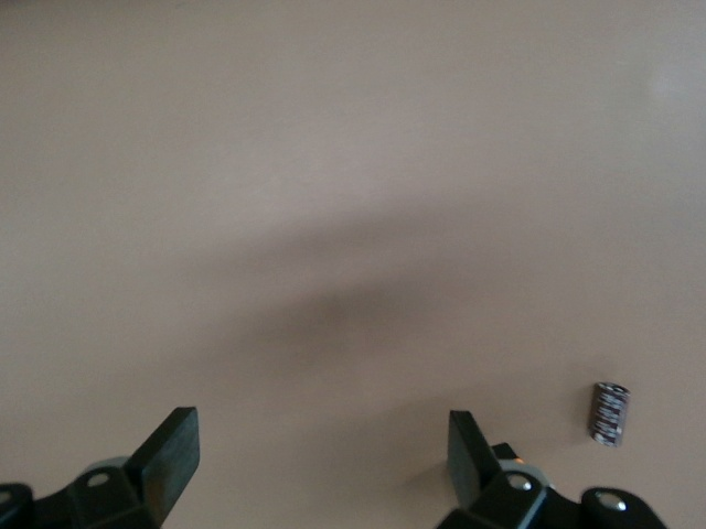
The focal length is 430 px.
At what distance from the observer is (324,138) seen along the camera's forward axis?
410mm

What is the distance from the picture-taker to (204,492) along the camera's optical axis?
0.459 meters

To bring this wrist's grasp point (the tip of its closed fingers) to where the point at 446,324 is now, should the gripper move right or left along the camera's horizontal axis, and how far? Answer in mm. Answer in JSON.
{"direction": "right", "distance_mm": 106}

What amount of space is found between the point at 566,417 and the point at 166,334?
0.444 m

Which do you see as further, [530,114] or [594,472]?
[594,472]

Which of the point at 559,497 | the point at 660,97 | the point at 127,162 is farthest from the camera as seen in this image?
the point at 660,97

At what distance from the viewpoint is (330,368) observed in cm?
44.8

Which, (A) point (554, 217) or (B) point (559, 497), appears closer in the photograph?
(B) point (559, 497)

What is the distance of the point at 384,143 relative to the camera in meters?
0.415

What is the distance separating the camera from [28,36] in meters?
0.377

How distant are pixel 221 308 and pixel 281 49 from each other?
25.5cm

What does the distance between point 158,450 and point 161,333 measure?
33.9 cm

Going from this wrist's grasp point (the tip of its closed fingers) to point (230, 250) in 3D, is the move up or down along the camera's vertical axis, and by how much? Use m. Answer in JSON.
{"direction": "up", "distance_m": 0.075}

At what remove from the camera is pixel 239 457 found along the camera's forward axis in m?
0.456

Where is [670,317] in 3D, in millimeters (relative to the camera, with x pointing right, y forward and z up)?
(348, 468, -57)

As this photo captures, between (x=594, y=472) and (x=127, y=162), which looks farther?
(x=594, y=472)

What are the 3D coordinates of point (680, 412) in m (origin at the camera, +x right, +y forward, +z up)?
(0.375, 0.489, -0.170)

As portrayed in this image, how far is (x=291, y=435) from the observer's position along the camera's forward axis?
1.498 ft

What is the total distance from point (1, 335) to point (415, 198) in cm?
43.0

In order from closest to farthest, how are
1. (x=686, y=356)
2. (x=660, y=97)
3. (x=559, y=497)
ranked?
(x=559, y=497) < (x=660, y=97) < (x=686, y=356)

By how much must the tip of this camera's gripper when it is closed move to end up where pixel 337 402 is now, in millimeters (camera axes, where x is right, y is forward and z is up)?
(-9, 291, -86)

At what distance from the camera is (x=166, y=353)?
1.417ft

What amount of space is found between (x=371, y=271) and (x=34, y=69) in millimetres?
359

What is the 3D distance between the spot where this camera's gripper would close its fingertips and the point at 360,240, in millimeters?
279

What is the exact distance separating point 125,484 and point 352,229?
336mm

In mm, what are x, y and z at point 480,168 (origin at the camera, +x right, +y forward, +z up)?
(125, 426, 98)

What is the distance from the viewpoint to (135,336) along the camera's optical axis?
16.81 inches
